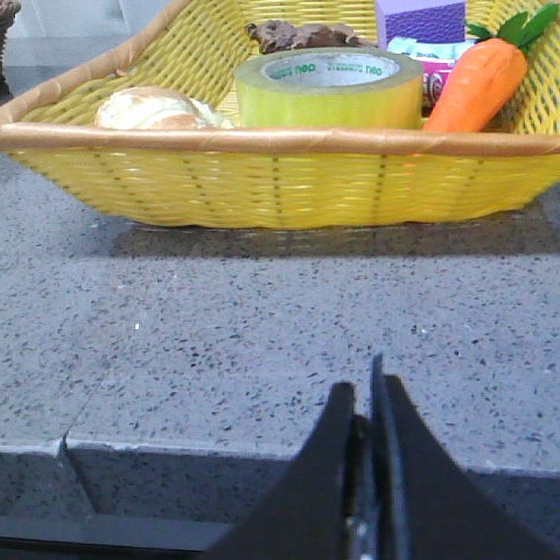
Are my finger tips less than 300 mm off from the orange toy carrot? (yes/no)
yes
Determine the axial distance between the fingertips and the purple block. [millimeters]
about 357 mm
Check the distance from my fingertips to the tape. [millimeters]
about 223 mm
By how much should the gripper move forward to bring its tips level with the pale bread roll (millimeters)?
about 195 mm
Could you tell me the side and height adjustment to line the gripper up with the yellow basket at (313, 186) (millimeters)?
left 24 mm / up 15 mm
